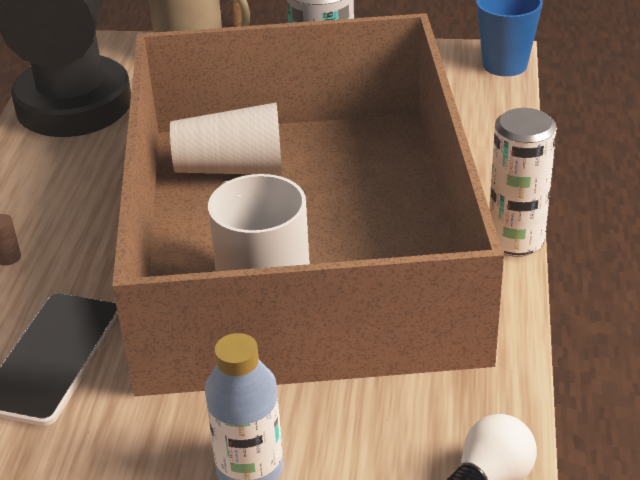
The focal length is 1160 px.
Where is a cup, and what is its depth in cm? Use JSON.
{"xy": [507, 34], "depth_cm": 129.0}
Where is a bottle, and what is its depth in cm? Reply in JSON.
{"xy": [243, 412], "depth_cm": 81.9}
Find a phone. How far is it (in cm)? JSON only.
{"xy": [53, 357], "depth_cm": 98.5}
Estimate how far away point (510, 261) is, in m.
1.07
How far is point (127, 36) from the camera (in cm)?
144.2
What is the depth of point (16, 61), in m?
2.68
